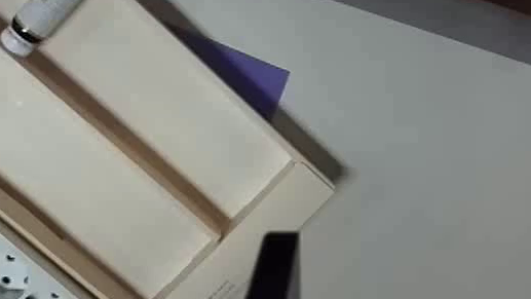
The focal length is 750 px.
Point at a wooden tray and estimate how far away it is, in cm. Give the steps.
Position in the image: (102, 141)
Endpoints: (14, 228), (180, 42)
Size in pixels = √((180 - 14)² + (228 - 42)²) = 249 px
Real size ≈ 18.4 cm
Distance = focal length · real size / size in pixels = 750 · 18.4 / 249 = 55.4 cm
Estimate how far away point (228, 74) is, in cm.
55.9
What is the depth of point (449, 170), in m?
0.600
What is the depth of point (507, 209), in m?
0.614
